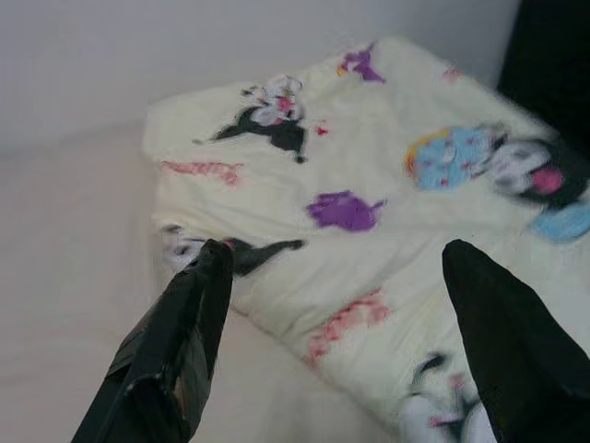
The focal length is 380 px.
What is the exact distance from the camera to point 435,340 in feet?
1.286

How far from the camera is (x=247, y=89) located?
2.564ft

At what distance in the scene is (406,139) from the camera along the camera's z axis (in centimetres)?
64.7

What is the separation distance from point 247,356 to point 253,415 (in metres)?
0.068

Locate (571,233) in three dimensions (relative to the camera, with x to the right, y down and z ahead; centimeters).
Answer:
(34.1, 1.5, 47.4)

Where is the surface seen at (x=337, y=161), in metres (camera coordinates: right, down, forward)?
(0.064, -0.101, 0.633)

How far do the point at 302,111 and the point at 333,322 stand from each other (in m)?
0.449

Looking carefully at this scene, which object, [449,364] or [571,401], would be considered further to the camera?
[449,364]

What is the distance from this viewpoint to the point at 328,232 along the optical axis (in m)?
0.530

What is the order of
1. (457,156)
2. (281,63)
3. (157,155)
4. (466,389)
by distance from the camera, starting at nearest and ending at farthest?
(466,389) → (457,156) → (157,155) → (281,63)

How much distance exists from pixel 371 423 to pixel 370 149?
0.419m

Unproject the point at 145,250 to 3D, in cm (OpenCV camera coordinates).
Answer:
(-24.3, 4.5, 59.5)

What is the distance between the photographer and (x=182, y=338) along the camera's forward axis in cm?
6.8

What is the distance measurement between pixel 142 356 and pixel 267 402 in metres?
0.395

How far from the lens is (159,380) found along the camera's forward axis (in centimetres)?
6.1

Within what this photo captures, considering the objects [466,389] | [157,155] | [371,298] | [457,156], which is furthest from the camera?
[157,155]

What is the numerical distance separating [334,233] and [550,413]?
1.521ft

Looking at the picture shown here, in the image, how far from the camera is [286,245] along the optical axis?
43.8 cm

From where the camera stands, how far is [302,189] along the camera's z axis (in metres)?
0.593

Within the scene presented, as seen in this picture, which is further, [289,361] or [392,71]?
[392,71]

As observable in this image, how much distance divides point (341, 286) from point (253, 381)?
151 millimetres

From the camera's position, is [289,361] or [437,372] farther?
[289,361]

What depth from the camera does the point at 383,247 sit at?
17.20 inches
